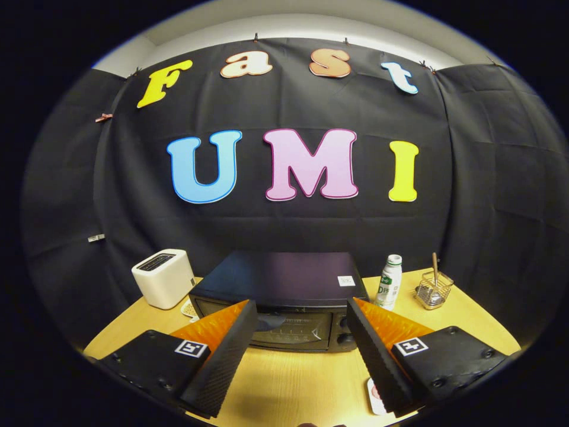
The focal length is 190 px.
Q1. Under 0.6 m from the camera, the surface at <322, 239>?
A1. No.

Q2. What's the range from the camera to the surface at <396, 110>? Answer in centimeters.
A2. 67.6

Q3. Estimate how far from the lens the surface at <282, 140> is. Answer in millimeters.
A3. 697

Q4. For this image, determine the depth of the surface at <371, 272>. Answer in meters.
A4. 0.764

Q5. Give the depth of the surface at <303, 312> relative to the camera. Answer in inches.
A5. 10.7

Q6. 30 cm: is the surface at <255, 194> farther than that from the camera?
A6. Yes.

